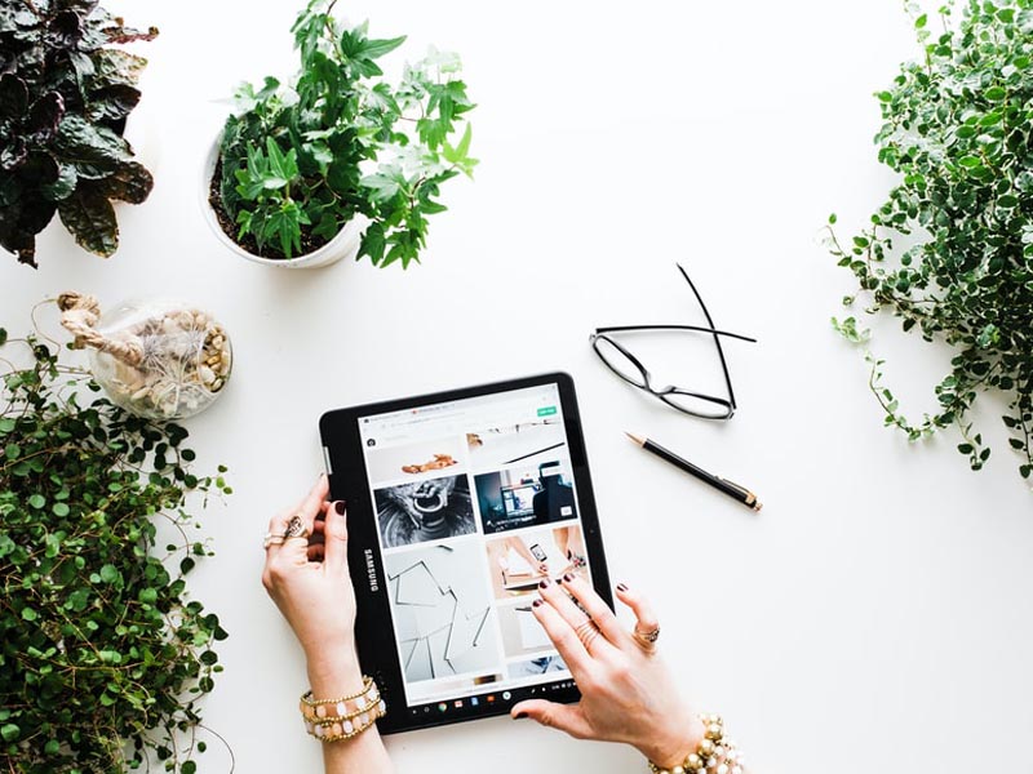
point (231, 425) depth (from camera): 114.4 cm
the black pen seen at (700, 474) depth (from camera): 112.2 cm
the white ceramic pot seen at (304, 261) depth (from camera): 107.2 cm
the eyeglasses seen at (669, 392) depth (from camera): 112.9 cm
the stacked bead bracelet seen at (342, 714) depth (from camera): 108.7 cm
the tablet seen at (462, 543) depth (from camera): 112.1 cm
